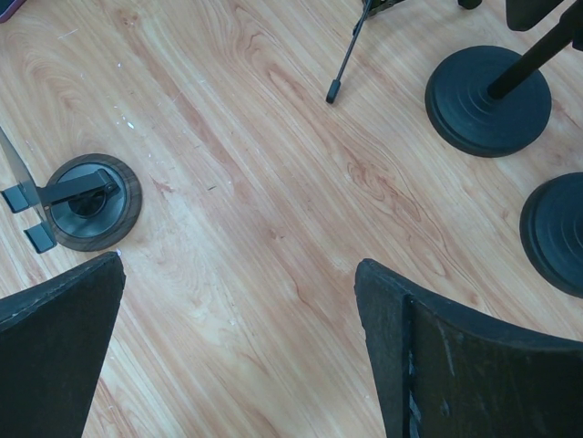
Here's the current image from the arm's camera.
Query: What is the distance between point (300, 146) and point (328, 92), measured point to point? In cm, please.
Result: 5.8 cm
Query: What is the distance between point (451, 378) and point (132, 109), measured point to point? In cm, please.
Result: 37.8 cm
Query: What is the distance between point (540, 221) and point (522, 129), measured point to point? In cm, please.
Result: 8.6 cm
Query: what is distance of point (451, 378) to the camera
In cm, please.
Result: 8.0 cm
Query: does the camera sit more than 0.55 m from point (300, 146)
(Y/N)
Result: N
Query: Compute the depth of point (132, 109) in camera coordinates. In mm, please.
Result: 375 mm
